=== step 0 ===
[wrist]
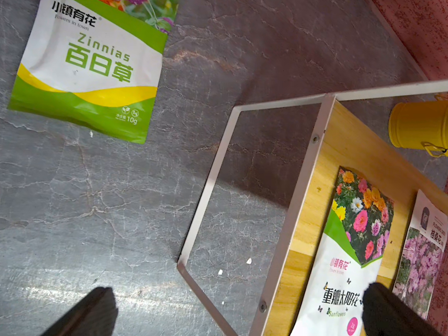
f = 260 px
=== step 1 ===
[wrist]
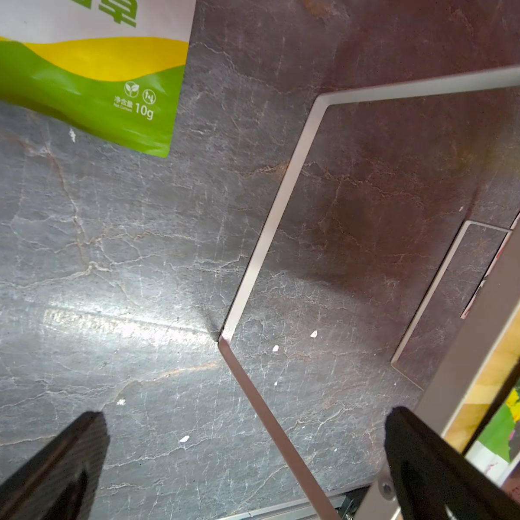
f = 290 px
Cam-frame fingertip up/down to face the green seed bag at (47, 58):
up
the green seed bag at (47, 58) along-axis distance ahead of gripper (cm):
10.5
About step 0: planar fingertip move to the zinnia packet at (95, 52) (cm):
13.8 to the left; 5.4 up
